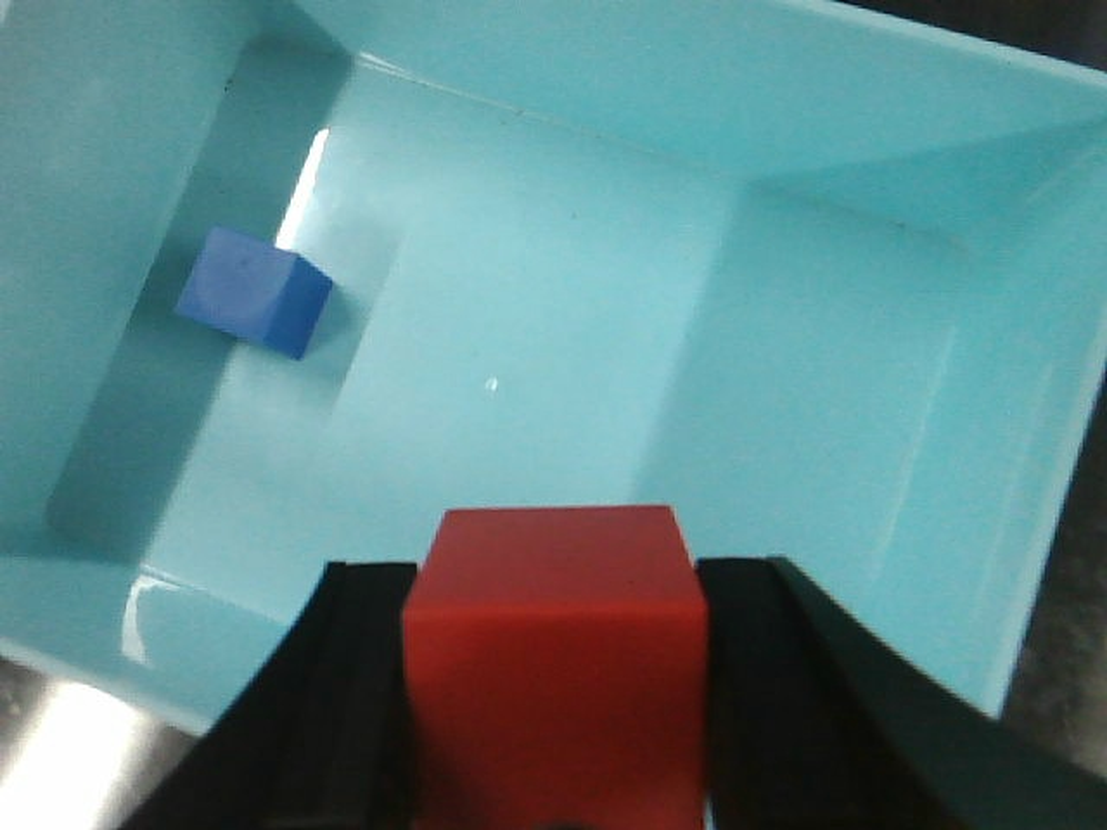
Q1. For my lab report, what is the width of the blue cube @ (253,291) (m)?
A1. roughly 0.048 m

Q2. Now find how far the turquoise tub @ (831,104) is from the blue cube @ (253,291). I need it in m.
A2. roughly 0.204 m

